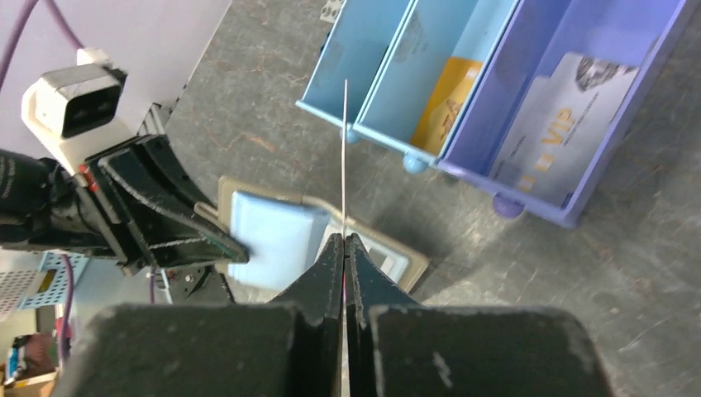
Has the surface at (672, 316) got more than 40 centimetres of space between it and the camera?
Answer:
no
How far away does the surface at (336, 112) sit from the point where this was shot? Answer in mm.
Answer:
About 333 millimetres from the camera.
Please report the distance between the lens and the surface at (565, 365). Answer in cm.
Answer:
It's roughly 3.1 centimetres from the lens.
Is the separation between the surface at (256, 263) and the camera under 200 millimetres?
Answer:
no
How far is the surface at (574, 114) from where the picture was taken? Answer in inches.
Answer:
Maybe 9.4 inches.
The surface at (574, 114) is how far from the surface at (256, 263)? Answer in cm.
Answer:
It comes to 25.4 centimetres.
